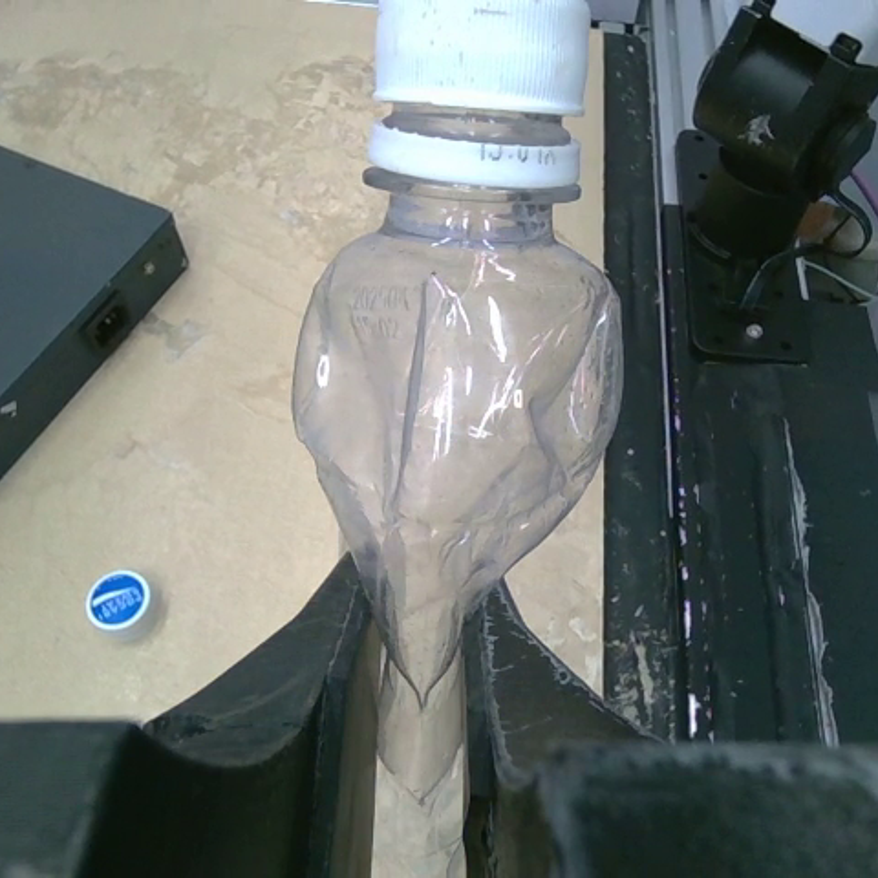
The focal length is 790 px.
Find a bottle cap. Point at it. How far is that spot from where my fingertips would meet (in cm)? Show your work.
Where the fingertips would meet: at (428, 573), depth: about 14.8 cm
Bottle cap: at (471, 53), depth: about 10.1 cm
Ahead = object depth - fingertip depth = 10.1 - 14.8 = -4.7 cm
Right of the fingertips: about 0.8 cm
Down from the fingertips: about -7.4 cm
Distance = sqrt(ahead^2 + right^2 + down^2) = sqrt((-4.7)^2 + 0.8^2 + (-7.4)^2) = 8.8 cm
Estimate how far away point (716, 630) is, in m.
0.385
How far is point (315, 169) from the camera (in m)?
0.540
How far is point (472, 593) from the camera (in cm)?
11.4
